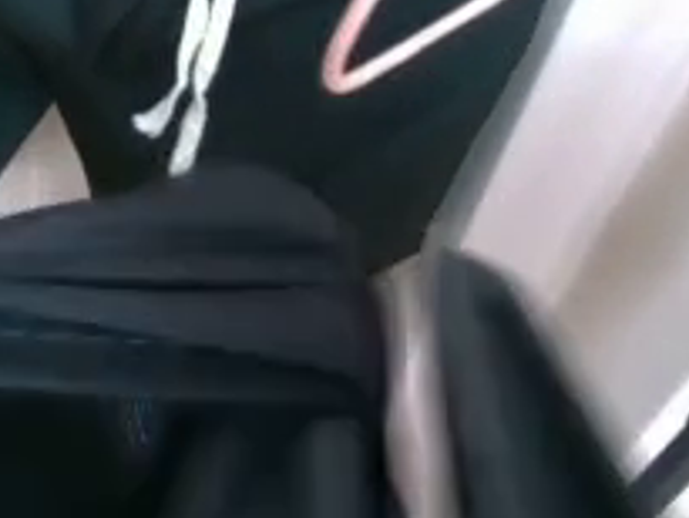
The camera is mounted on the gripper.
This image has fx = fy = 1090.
I'd like the distance from the camera to the spot at (247, 102).
1. 619 millimetres 2. 152 millimetres 3. 306 millimetres
Answer:
1
Say whether the spot at (361, 176) is located less than 1000 millimetres from the camera that shot this.
1. Yes 2. No
Answer:
1
farther from camera: the spot at (206, 75) or the spot at (364, 15)?
1. the spot at (364, 15) 2. the spot at (206, 75)
Answer:
1
Of the two, the spot at (351, 176) and the spot at (579, 193), which one is farther back?
1. the spot at (579, 193) 2. the spot at (351, 176)
Answer:
1
Give an estimate of the distance between the spot at (579, 193) and the spot at (247, 102).
1. 279 millimetres 2. 139 millimetres 3. 35 millimetres 4. 69 millimetres
Answer:
1
From the camera, how far is the spot at (300, 95)?
1. 625 millimetres 2. 303 millimetres 3. 71 millimetres 4. 147 millimetres
Answer:
1
